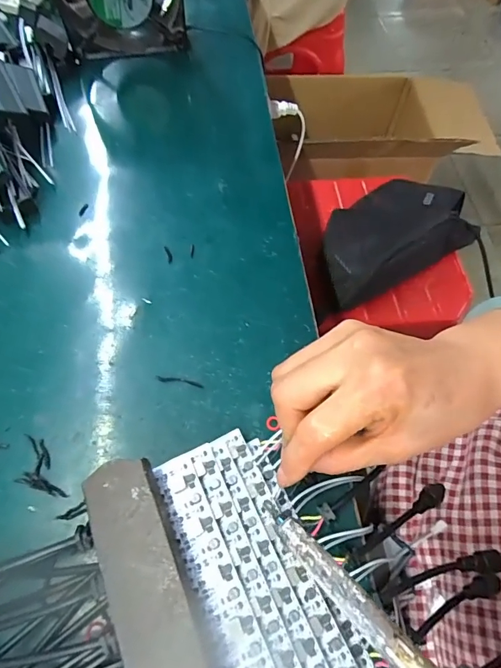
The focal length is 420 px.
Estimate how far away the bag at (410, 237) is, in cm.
60.3
